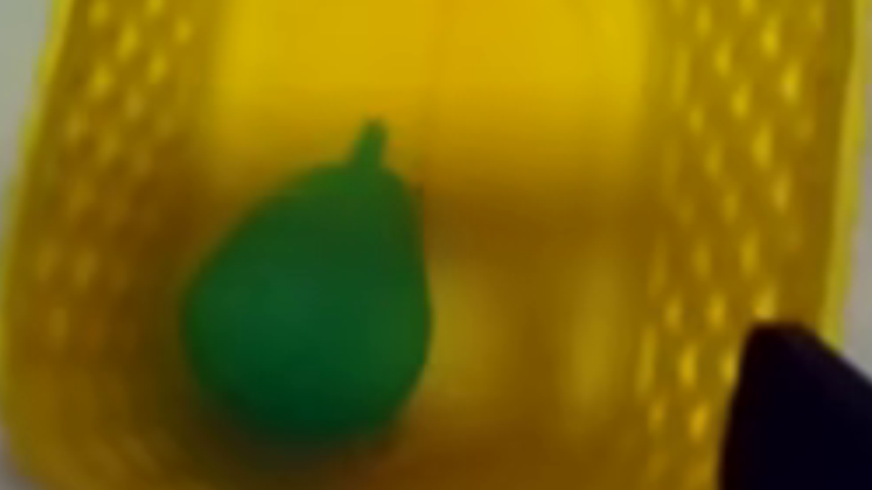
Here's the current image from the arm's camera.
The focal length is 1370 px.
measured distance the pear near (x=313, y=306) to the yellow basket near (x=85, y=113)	70 mm
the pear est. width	66 mm
